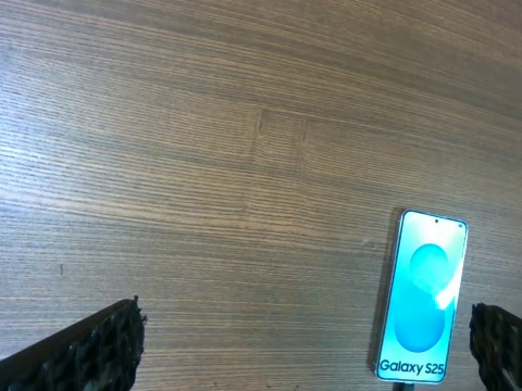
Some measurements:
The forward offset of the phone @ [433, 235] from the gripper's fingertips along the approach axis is 19.4 centimetres.
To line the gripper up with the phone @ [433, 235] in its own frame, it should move 10.6 centimetres right and 9.5 centimetres down.
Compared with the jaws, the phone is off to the right.
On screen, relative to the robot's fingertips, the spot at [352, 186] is higher.
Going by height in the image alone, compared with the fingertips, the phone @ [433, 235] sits higher.
